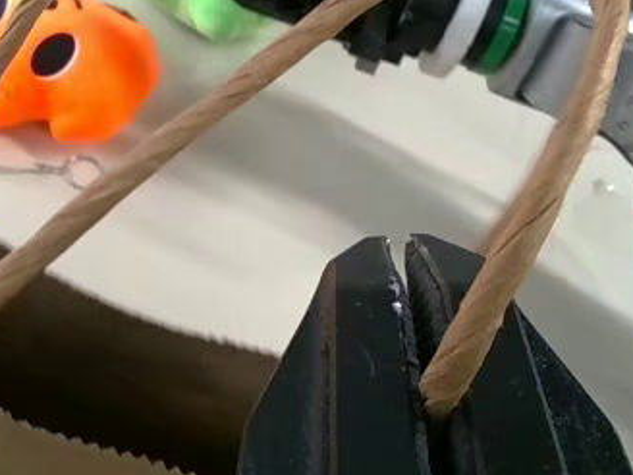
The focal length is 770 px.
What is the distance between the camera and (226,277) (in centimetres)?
32.8

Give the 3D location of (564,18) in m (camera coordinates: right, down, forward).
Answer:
(0.102, -0.090, 0.308)

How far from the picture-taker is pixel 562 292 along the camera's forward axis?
1.364 feet

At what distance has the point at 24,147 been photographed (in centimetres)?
31.7

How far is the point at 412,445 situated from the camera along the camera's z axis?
5.9cm

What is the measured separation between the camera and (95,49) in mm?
307

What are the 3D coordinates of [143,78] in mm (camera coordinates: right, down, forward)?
(-75, -69, 328)

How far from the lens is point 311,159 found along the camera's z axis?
0.391 metres

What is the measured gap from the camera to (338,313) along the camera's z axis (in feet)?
0.238

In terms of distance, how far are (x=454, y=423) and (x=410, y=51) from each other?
284mm

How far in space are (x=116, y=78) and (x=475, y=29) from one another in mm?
150

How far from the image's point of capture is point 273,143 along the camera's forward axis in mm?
384

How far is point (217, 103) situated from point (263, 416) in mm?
58

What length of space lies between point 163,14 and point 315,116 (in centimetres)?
9.7

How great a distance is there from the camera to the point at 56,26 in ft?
0.989

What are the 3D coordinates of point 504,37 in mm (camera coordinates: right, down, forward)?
(79, -84, 316)

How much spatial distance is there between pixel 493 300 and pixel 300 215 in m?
0.301
